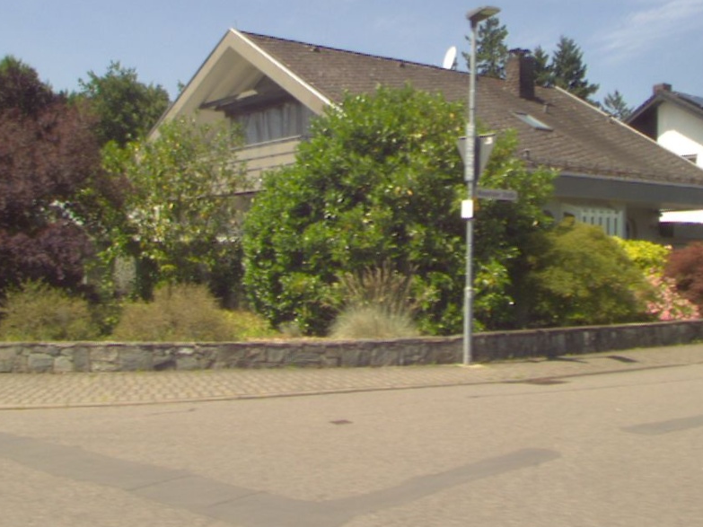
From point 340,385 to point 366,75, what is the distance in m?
14.5

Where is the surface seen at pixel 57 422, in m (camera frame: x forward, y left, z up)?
(8.58, 2.87, -1.49)

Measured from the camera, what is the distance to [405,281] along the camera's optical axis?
15.8m

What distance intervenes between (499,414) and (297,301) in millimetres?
8118

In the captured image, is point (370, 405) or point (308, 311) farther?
point (308, 311)

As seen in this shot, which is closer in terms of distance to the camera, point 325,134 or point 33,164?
point 33,164

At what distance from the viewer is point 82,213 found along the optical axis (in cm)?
1718

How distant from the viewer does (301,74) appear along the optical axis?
21824 millimetres

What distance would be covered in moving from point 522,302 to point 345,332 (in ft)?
11.8

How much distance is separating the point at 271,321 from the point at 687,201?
1349 cm

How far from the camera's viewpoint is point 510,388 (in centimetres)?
1132

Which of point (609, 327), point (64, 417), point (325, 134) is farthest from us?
point (325, 134)

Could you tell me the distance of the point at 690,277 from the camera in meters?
19.4

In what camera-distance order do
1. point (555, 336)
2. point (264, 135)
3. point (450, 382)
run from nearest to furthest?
point (450, 382)
point (555, 336)
point (264, 135)

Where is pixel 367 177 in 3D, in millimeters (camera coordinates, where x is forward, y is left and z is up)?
(15945, -283, 1500)

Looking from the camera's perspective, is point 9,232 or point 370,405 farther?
point 9,232

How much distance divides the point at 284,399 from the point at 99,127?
9069 mm

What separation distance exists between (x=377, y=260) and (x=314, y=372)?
346 centimetres

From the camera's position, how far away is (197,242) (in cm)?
2131

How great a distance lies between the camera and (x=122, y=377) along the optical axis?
1177cm

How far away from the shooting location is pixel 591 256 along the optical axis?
52.5 feet

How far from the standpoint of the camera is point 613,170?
78.1ft

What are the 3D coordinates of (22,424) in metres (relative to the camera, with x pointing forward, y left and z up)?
(8.55, 3.22, -1.51)
